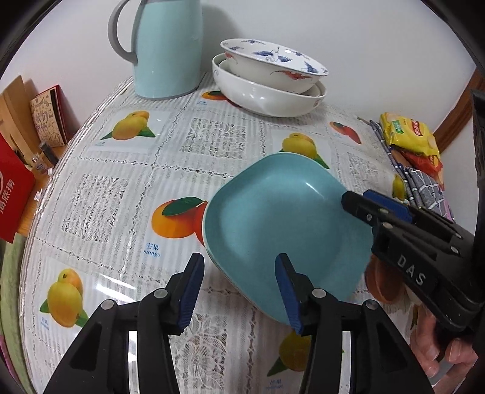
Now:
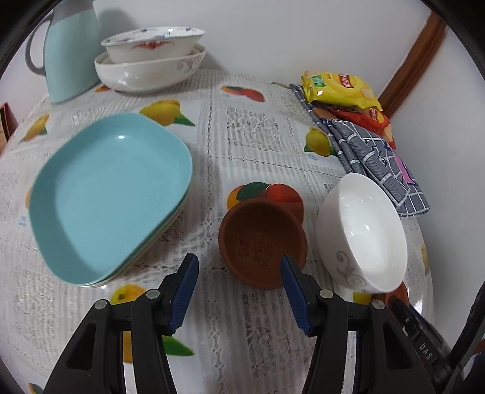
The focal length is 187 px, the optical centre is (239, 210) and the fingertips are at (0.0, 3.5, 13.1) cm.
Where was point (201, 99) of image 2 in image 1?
[324, 138]
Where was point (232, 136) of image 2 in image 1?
[354, 183]
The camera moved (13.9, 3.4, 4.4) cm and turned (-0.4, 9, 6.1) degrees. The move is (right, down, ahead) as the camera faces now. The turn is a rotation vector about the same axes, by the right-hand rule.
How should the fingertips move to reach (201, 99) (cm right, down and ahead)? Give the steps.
Match in image 1: (324, 138)
Lens distortion: too large to triangulate
Depth: about 24.2 cm
Right of the camera: about -5.7 cm
Down from the camera: about -16.9 cm
Offset = (right, down, depth) - fingertips = (-5.7, -16.9, 24.2) - (0.0, 3.5, 13.1) = (-5.7, -20.4, 11.1) cm
Is that point where the fingertips would close? no
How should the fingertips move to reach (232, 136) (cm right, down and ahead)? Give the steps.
Match in image 1: (354, 183)
Lens distortion: too large to triangulate
Depth: about 22.0 cm
Right of the camera: about -0.8 cm
Down from the camera: about -9.3 cm
Offset = (right, down, depth) - fingertips = (-0.8, -9.3, 22.0) - (0.0, 3.5, 13.1) = (-0.8, -12.8, 8.9) cm
Is that point where the fingertips would close? no
